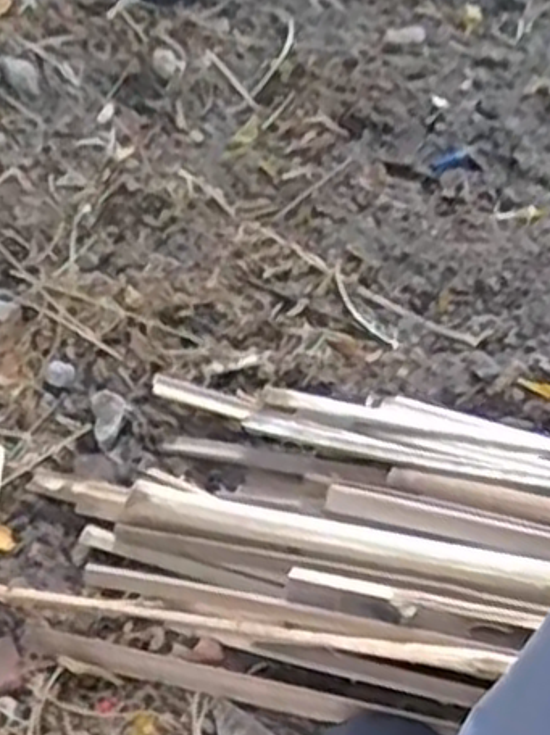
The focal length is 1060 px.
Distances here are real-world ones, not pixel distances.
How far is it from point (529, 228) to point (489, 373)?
0.754 feet

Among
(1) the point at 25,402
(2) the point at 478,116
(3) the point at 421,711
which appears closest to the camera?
(3) the point at 421,711

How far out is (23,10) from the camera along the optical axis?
1407mm

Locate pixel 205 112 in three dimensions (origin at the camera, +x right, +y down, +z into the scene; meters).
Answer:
(-0.086, -0.322, 1.405)

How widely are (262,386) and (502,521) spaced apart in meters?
0.288

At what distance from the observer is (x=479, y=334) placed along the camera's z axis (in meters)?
1.108

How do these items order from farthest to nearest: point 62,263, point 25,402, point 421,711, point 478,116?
point 478,116 > point 62,263 > point 25,402 > point 421,711

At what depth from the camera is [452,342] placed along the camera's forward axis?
1111mm

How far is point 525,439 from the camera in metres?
0.988

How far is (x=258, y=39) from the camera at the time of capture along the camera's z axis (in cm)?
149.9

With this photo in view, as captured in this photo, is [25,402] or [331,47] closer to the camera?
[25,402]

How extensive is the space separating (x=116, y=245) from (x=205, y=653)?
1.685 feet

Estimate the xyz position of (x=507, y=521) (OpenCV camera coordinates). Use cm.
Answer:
(20.1, 13.3, 90.2)

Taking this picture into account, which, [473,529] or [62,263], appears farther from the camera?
[62,263]

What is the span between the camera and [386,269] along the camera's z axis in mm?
1176

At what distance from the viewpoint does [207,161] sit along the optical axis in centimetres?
134.4

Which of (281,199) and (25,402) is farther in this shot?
(281,199)

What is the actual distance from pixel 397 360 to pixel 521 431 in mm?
163

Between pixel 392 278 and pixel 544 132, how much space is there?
0.328 metres

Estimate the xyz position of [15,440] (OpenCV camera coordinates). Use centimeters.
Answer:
(-25.0, 7.2, 104.1)

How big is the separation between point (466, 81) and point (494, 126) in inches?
3.95

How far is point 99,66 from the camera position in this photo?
1.404 metres

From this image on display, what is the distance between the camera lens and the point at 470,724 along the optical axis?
713 millimetres
